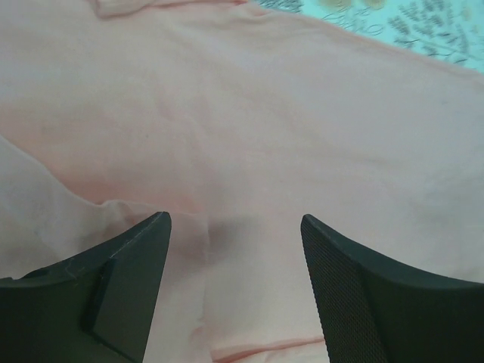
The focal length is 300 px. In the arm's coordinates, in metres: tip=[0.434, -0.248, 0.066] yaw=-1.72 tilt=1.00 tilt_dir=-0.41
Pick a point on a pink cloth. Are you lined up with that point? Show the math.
Pink cloth: pixel (244, 119)
Spot straight below the gripper: (207, 216)
Gap right in the picture ≈ 0.024 m
Gap up in the picture ≈ 0.066 m
Picture right, in the arm's axes = (cos(yaw), sin(yaw)) = (cos(-1.72), sin(-1.72)) = (-0.149, -0.989)
Picture up, in the arm's axes = (-sin(yaw), cos(yaw)) = (0.989, -0.149)
Move = gap right · picture right + gap up · picture up = 0.024 · (-0.149, -0.989) + 0.066 · (0.989, -0.149) = (0.062, -0.034) m
Target = tip + move = (0.434, -0.248) + (0.062, -0.034) = (0.496, -0.282) m
Distance to move = √(0.062² + (-0.034)²) = 0.071 m
Lined up (within 0.02 m)? 0.071 ≥ 0.02, so no
